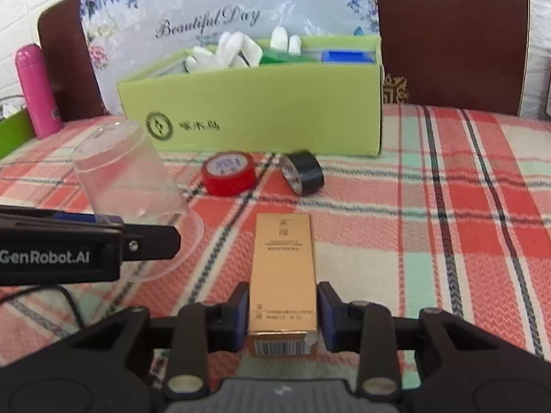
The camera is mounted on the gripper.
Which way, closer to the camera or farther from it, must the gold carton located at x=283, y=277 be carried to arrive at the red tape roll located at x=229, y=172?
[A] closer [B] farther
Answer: [B] farther
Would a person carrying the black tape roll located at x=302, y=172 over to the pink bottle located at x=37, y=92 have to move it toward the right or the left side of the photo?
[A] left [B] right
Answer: [A] left
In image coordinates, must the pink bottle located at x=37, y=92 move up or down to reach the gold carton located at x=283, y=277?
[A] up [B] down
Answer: [B] down
